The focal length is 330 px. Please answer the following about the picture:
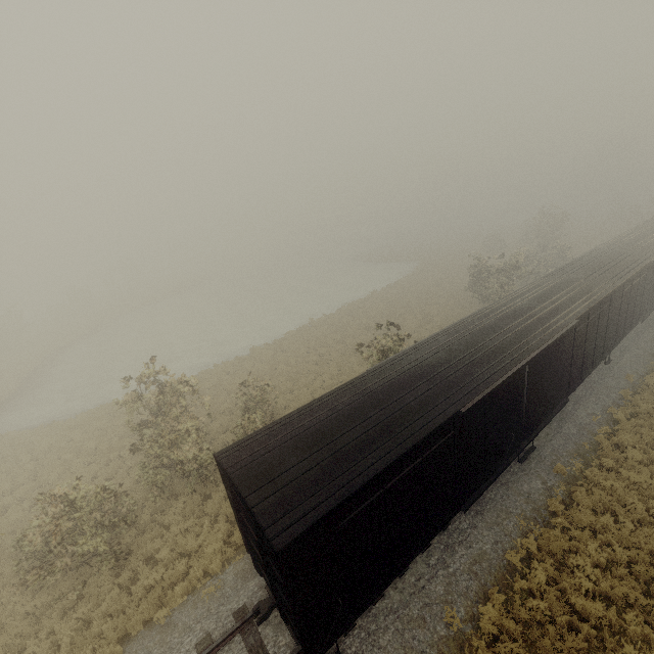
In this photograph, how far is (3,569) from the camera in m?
12.2

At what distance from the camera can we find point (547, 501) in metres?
11.2

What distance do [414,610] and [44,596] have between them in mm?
11805

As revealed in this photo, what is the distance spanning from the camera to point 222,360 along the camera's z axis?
28.6m

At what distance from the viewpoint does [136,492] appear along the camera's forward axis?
15.0 metres

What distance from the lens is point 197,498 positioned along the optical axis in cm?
1384

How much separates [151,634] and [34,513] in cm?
949

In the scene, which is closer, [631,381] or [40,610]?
[40,610]

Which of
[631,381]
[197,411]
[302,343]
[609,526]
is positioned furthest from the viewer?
[302,343]

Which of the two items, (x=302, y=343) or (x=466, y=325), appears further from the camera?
(x=302, y=343)

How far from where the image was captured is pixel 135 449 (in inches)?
533

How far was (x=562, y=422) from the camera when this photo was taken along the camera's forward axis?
14.3m

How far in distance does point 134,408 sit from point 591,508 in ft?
57.0

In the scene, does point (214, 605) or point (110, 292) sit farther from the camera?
point (110, 292)

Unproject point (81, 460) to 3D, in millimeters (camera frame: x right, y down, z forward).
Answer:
(-13023, 7067, 17328)

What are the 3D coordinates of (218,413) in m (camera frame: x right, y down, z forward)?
(-6.52, 5.17, 19.58)

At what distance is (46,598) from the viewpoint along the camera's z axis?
10.8 meters

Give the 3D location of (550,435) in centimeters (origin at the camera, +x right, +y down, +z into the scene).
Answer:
(934, 455, 1368)

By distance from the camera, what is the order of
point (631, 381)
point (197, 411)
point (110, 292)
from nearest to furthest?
point (631, 381), point (197, 411), point (110, 292)
